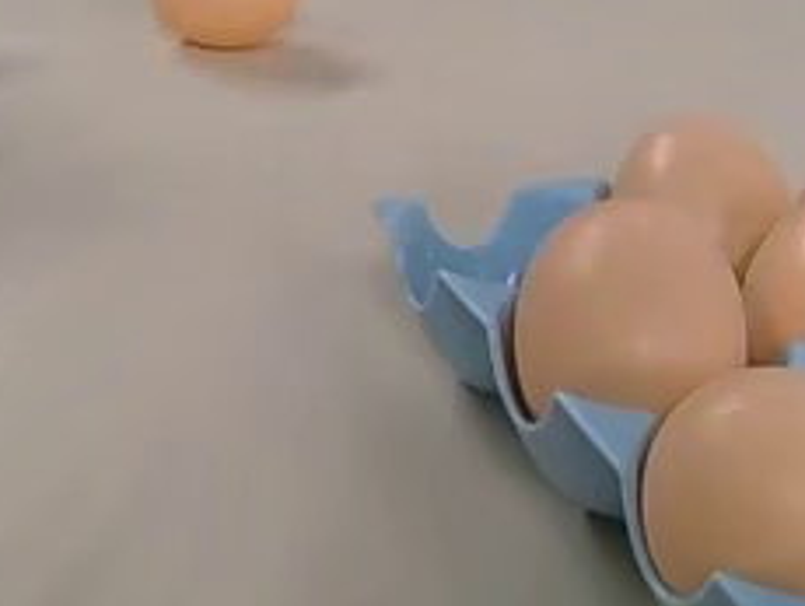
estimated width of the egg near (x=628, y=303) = 1.7 inches.
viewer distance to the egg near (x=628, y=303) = 9.9 inches.
